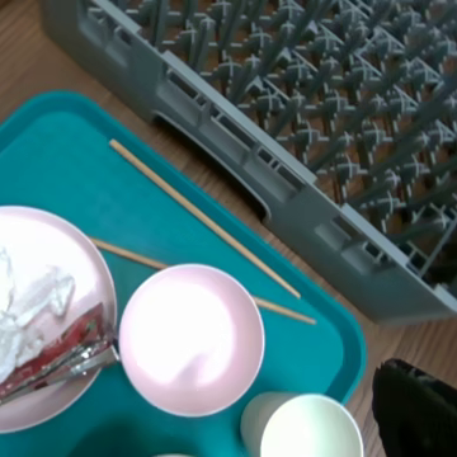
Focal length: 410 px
- Left or right of the claw is the large teal tray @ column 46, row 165?
- Looks like left.
- Estimate how much forward motion is left before the fingertips come level with the large teal tray. Answer in centimetres.
- 31.8 cm ahead.
